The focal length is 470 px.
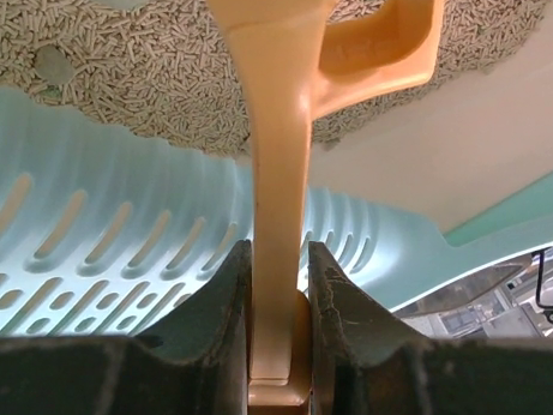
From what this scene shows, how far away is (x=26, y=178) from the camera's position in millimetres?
94

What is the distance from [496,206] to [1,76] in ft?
0.693

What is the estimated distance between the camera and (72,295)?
12.5 cm

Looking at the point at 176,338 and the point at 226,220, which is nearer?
the point at 176,338

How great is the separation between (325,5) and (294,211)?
0.037 metres

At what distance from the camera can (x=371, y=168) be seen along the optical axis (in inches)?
9.77

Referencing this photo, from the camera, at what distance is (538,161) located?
21.3 cm

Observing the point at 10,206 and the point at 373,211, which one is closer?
the point at 10,206

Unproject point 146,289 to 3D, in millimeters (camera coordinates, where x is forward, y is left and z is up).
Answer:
(141, 38, -24)

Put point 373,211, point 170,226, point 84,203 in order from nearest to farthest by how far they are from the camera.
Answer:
point 84,203, point 170,226, point 373,211

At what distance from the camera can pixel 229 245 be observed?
0.489 ft

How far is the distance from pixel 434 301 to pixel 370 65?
81.3 cm

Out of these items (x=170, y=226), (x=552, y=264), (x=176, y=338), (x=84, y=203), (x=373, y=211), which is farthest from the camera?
(x=552, y=264)

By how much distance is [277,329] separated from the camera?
10.3 cm

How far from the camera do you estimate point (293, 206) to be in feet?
0.292

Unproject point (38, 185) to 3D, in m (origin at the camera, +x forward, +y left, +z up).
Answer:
(0.097, 0.049, 0.005)

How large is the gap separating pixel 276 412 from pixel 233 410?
0.149 feet

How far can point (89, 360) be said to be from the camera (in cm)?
3.4

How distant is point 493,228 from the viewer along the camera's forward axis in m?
0.212

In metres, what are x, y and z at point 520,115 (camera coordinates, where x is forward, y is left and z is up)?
(0.224, -0.120, 0.045)

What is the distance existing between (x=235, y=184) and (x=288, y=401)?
65 millimetres

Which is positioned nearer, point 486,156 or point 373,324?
point 373,324

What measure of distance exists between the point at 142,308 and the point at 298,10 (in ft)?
0.359
